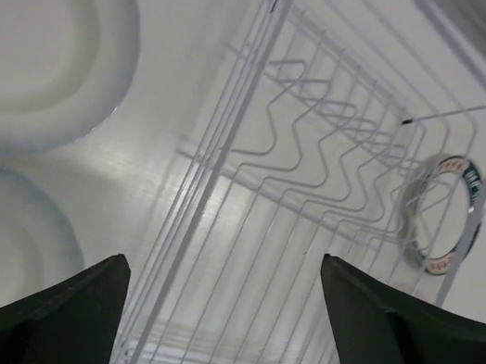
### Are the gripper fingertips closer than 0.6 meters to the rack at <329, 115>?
yes

